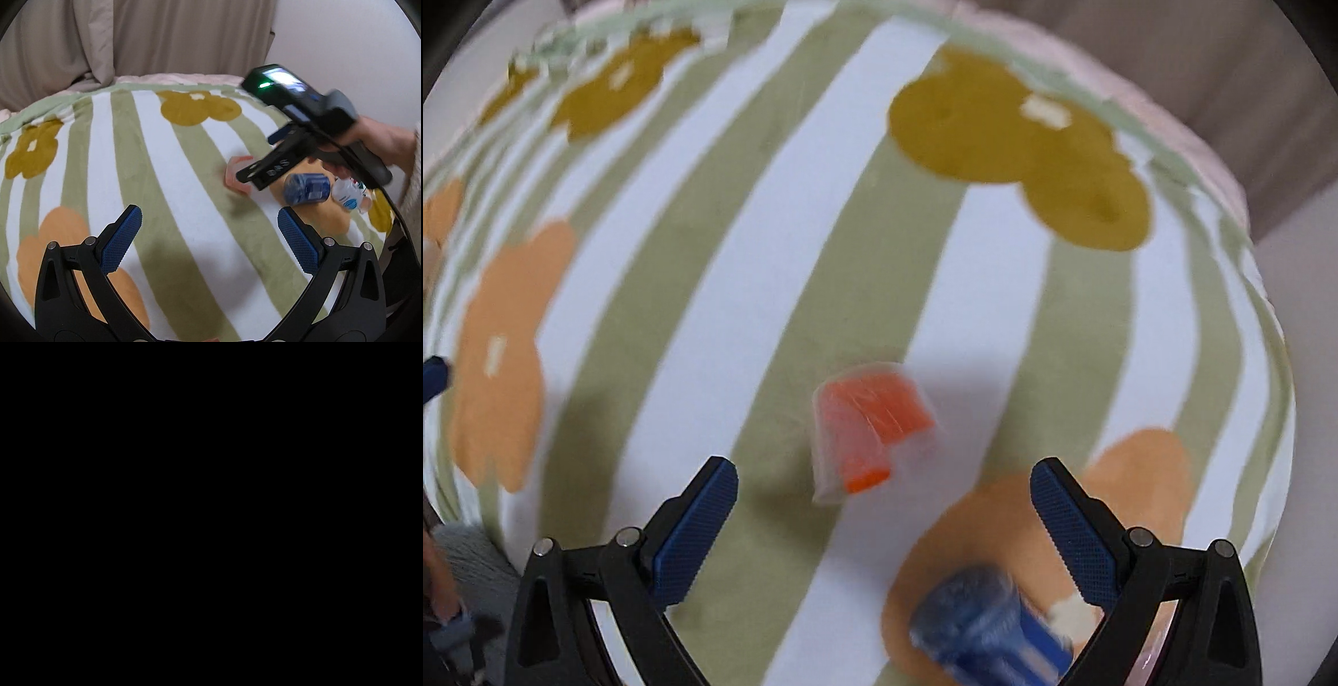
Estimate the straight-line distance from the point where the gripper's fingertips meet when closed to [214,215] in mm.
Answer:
108

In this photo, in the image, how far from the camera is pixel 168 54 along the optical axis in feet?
2.319

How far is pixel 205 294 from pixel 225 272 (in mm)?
40

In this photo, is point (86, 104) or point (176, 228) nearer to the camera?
point (176, 228)

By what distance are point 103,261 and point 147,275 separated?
0.443 ft

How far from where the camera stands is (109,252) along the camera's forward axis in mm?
64

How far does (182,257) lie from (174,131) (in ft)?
0.807

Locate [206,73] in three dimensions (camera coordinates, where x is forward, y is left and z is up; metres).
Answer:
(0.887, 0.018, 0.565)

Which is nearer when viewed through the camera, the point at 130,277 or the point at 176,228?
the point at 130,277

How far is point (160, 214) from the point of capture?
0.215 metres

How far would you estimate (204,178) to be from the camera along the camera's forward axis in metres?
0.271

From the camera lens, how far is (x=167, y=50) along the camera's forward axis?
0.686 meters

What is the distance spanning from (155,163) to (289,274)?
0.928ft

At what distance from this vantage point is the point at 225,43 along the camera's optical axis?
0.800m

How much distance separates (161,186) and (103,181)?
0.108 meters

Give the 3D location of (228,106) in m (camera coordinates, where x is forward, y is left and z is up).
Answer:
(0.447, -0.052, 0.171)

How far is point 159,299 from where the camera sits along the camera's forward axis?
13.8 cm

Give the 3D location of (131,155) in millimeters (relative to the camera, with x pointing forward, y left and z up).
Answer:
(278, 147, 18)

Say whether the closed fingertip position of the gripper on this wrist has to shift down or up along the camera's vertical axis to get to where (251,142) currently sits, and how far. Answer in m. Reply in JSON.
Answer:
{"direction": "up", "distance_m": 0.086}

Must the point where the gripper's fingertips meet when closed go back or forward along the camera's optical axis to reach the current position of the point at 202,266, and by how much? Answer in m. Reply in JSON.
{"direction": "forward", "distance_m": 0.048}

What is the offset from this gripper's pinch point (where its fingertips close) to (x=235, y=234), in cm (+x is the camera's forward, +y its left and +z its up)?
(8.7, -3.7, -6.5)

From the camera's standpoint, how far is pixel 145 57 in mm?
658

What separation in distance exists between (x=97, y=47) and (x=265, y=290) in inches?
28.56

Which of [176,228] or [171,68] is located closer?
[176,228]

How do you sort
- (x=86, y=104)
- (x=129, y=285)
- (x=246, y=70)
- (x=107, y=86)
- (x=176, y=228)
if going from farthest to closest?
(x=246, y=70) → (x=107, y=86) → (x=86, y=104) → (x=176, y=228) → (x=129, y=285)

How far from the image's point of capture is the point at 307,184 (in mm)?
254

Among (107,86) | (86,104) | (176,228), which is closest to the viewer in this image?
(176,228)
